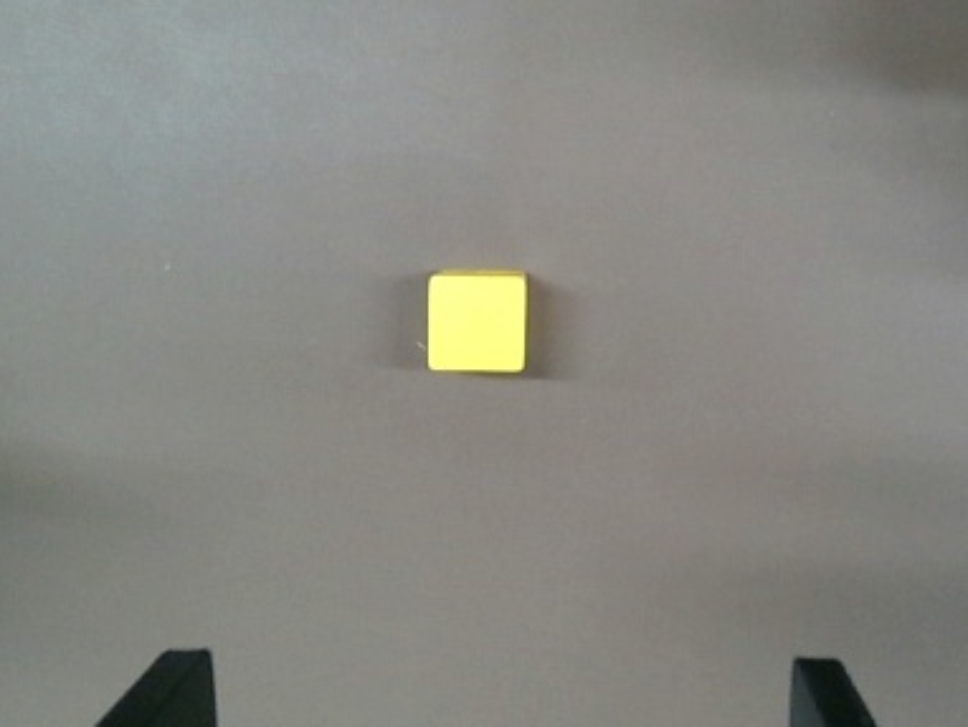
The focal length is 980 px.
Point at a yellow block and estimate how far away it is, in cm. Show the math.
Pixel: (477, 307)
Opposite edges: (477, 272), (477, 371)
Size in pixels = 371 - 272 = 99 px
Physical size ≈ 5.0 cm
Distance from the camera = focal length · physical size / size in pixels = 980 · 5.0 / 99 = 49.5 cm
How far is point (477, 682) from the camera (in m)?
0.58
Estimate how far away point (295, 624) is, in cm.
57.2
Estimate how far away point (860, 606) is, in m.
0.57
